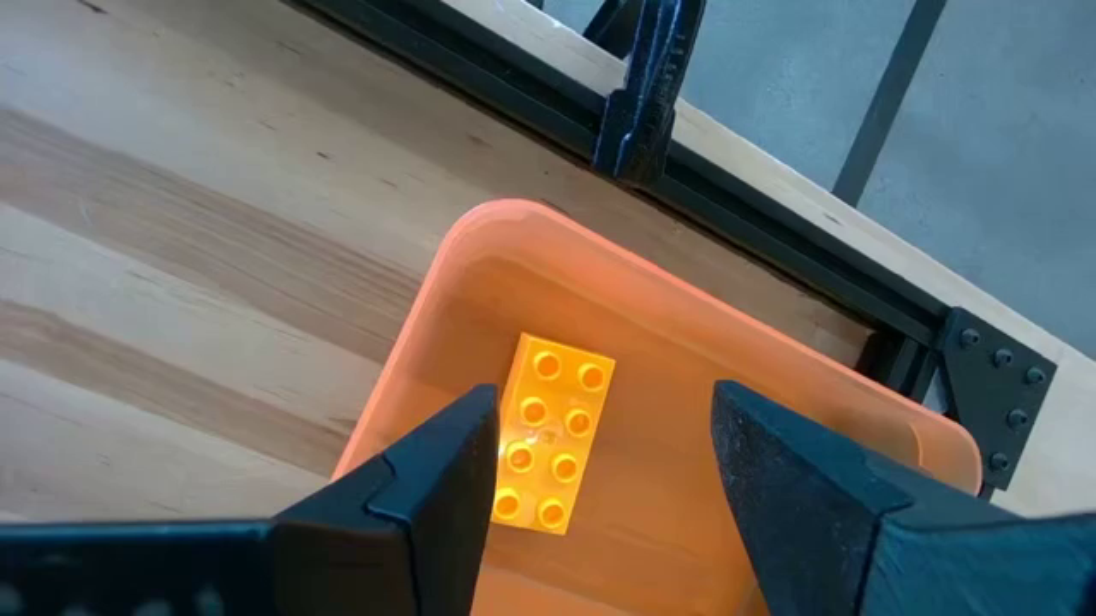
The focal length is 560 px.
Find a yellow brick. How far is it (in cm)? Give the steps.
Location: (552, 433)
Edge pixels: (516, 525), (569, 346)
Size in pixels = sqrt((569 - 516)^2 + (525 - 346)^2) = 187 px
Actual size: about 6.3 cm
Depth = focal length * actual size / size in pixels = 560 * 6.3 / 187 = 18.9 cm
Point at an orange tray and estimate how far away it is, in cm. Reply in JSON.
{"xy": [685, 344], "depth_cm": 22.1}
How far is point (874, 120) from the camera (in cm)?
126.8
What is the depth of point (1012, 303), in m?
1.372
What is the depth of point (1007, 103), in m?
1.345
